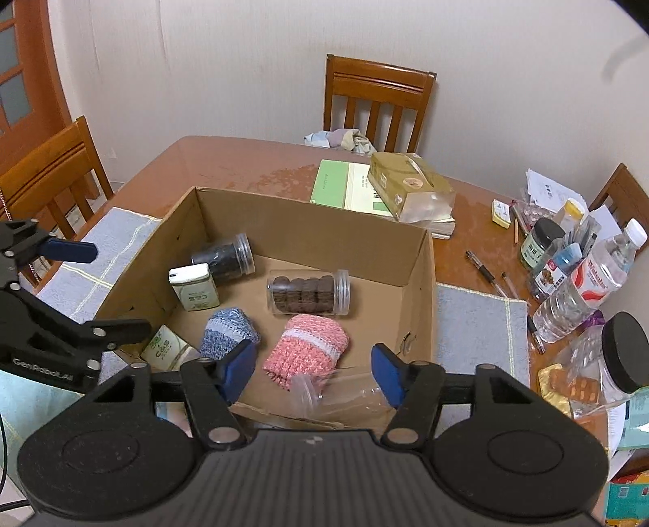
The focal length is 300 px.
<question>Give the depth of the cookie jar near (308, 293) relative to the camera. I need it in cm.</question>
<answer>33.5 cm</answer>
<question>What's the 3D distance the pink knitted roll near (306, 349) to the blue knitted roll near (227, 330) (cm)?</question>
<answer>8.2 cm</answer>
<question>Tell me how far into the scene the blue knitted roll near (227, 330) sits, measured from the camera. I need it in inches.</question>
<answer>11.6 in</answer>
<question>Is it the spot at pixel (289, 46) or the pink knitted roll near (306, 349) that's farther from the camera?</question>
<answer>the spot at pixel (289, 46)</answer>
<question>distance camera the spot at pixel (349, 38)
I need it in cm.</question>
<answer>81.0 cm</answer>
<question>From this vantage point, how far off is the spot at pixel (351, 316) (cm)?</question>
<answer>36.3 cm</answer>
